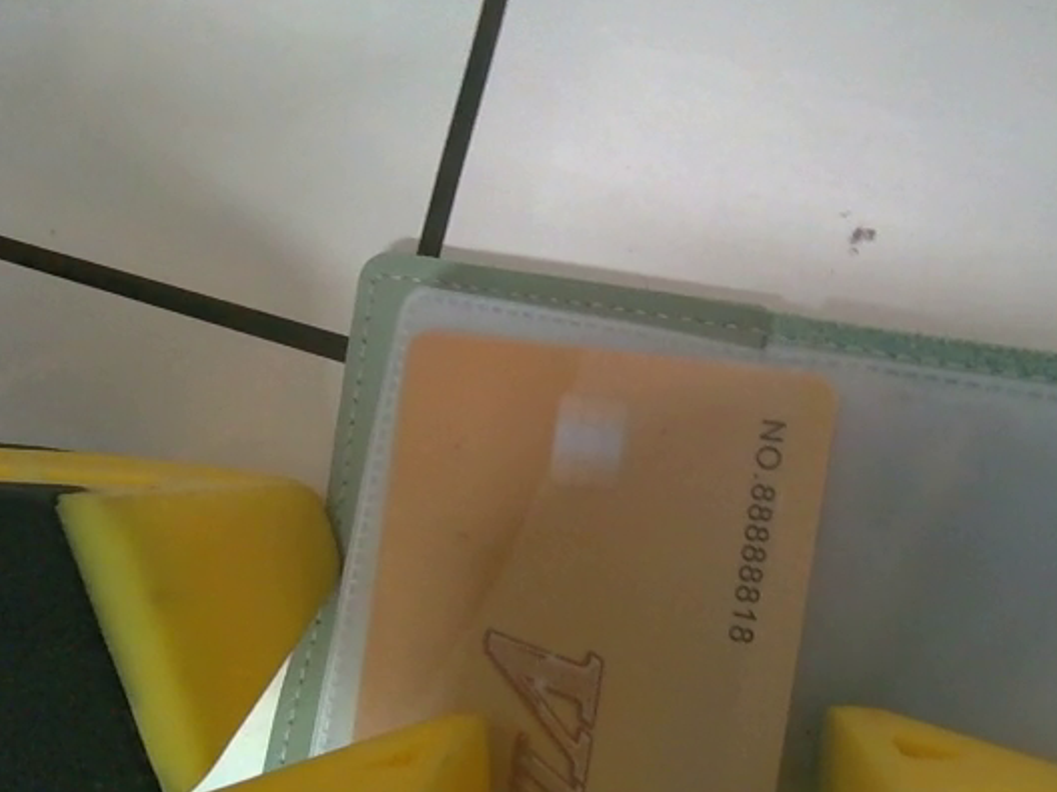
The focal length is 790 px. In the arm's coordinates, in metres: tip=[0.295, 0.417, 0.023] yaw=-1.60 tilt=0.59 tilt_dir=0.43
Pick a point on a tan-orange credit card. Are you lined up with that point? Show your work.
Tan-orange credit card: at (621, 553)
Spot straight below the gripper: (655, 752)
Offset right in the image ≈ -0.003 m
Offset up in the image ≈ 0.023 m
Image right, in the arm's axes = (cos(yaw), sin(yaw)) = (cos(-1.60), sin(-1.60)) = (-0.029, -1.000)
Image up, in the arm's axes = (-sin(yaw), cos(yaw)) = (1.000, -0.029)
Move = offset right · image right + offset up · image up = -0.003 · (-0.029, -1.000) + 0.023 · (1.000, -0.029) = (0.023, 0.002) m
Target = tip + move = (0.295, 0.417) + (0.023, 0.002) = (0.318, 0.419) m
Distance to move = √(0.023² + 0.002²) = 0.023 m
Lined up (within 0.02 m)? 0.023 ≥ 0.02, so no
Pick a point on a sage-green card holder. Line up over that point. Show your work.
Sage-green card holder: at (959, 353)
Spot straight below the gripper: (655, 752)
Offset right in the image ≈ 0.036 m
Offset up in the image ≈ 0.046 m
Image right, in the arm's axes = (cos(yaw), sin(yaw)) = (cos(-1.60), sin(-1.60)) = (-0.029, -1.000)
Image up, in the arm's axes = (-sin(yaw), cos(yaw)) = (1.000, -0.029)
Move = offset right · image right + offset up · image up = 0.036 · (-0.029, -1.000) + 0.046 · (1.000, -0.029) = (0.045, -0.037) m
Target = tip + move = (0.295, 0.417) + (0.045, -0.037) = (0.340, 0.380) m
Distance to move = √(0.045² + (-0.037)²) = 0.058 m
Lined up before moving (within 0.02 m)? 0.058 ≥ 0.02, so no
